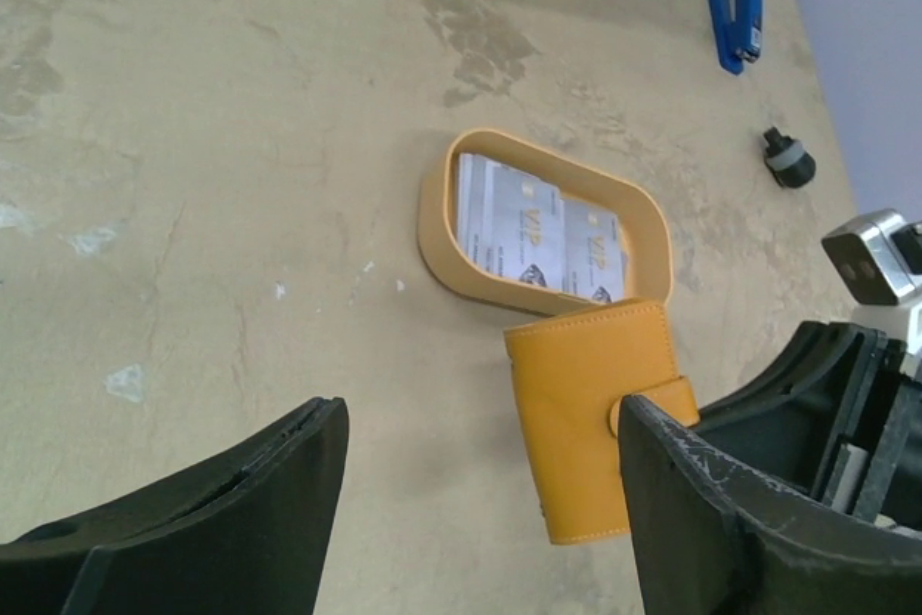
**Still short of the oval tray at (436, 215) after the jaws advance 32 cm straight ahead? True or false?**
False

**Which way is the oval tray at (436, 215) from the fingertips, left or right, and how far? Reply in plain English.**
The sideways correction needed to align the end effector with the oval tray at (436, 215) is 3.8 cm left.

